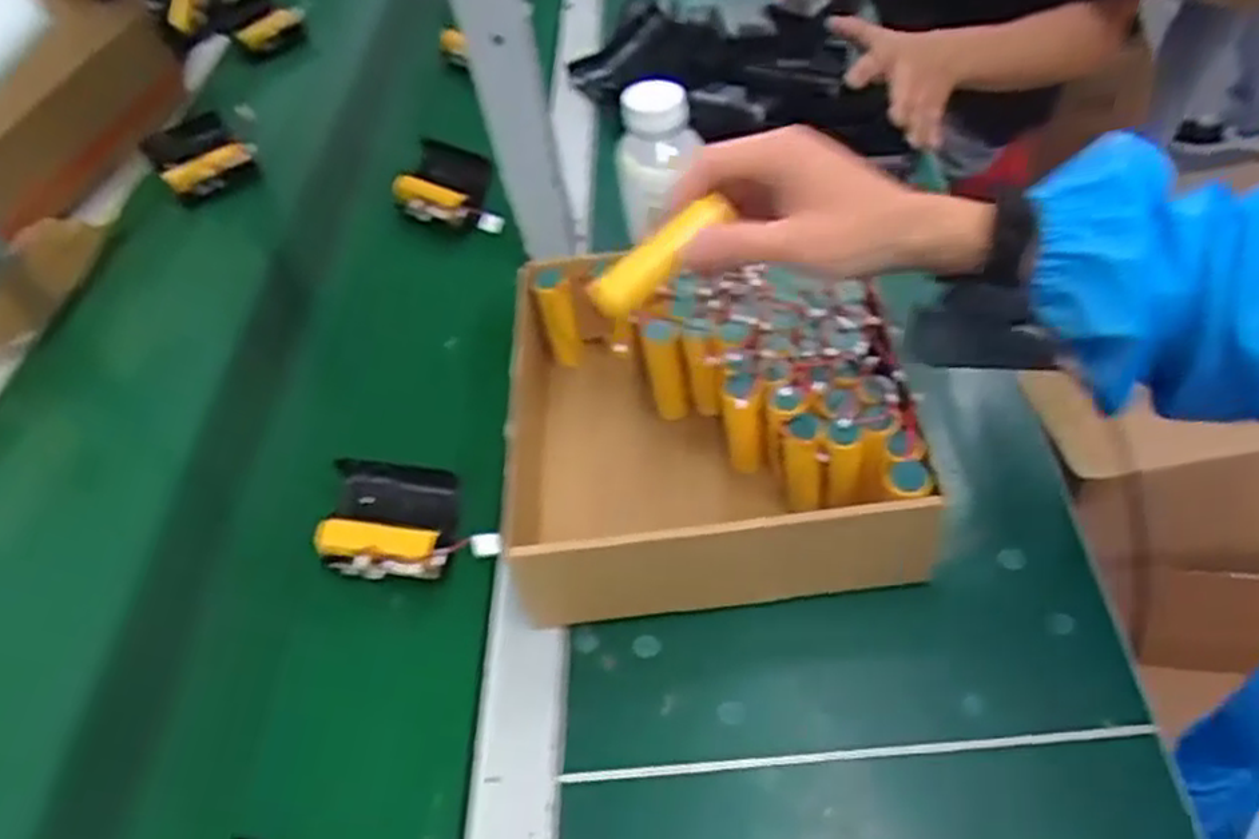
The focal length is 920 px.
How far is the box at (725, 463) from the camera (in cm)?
56.3
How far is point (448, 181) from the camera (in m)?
0.772
